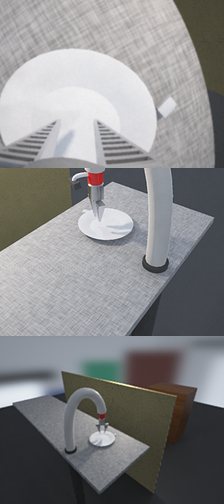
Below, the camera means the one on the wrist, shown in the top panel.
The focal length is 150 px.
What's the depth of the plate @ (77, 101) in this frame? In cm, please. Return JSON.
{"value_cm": 18.9}

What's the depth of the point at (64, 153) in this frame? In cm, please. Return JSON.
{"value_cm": 20.5}

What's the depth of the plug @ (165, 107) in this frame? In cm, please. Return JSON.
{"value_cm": 20.2}

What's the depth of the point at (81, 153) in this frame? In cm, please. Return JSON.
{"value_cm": 20.8}

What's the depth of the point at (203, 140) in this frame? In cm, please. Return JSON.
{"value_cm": 24.4}

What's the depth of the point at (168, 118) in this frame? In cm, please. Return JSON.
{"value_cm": 21.8}

